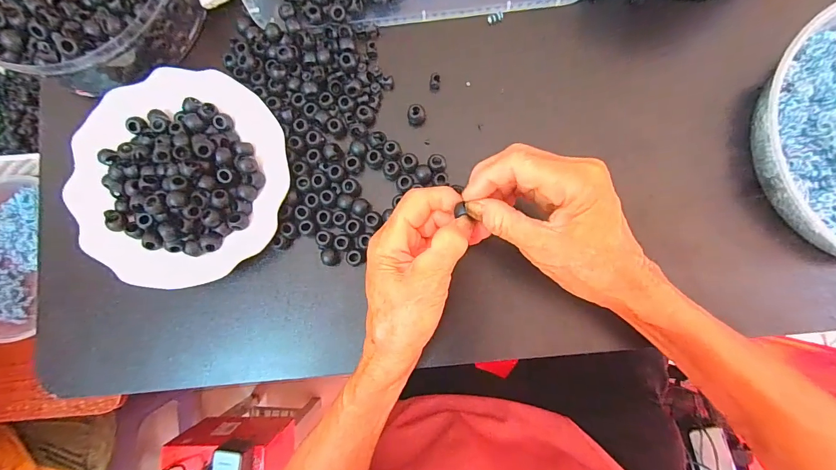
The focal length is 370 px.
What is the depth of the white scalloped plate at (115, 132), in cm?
30.9
